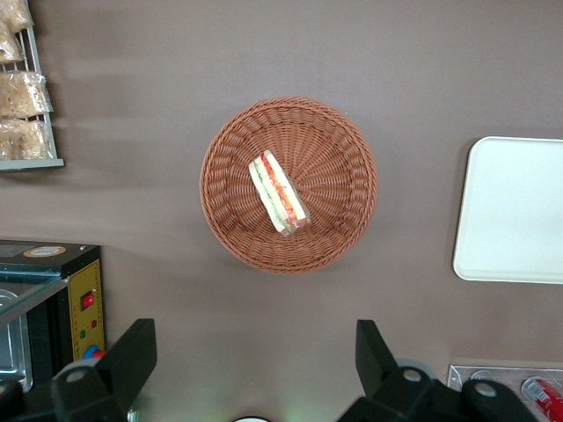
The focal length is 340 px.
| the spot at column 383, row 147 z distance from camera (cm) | 60.2 |
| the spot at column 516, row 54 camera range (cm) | 57.0 |
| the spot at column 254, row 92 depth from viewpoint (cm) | 58.7 |
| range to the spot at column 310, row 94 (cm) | 58.6 |
